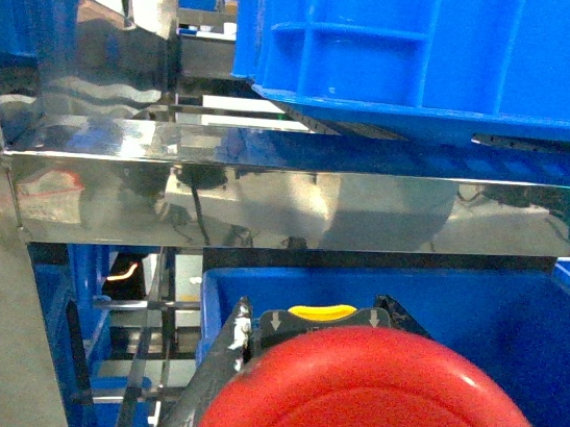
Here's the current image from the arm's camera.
Checking the spot at (286,27) against the spot at (404,338), the farther from the camera turns out to be the spot at (286,27).
From the spot at (2,183) to the red button located at (367,396) it is 13.5cm.
Of the spot at (462,32) and the spot at (218,391), the one in front from the camera's view is the spot at (218,391).
The distance between the lens and the red button located at (367,396) is 6.6cm.
Looking through the camera, the spot at (2,183) is about 13.8cm away.
Measured from the camera, the spot at (422,421) is 7.2cm away.
Relative to the camera, the spot at (387,415) sits at a depth of 6.8cm.
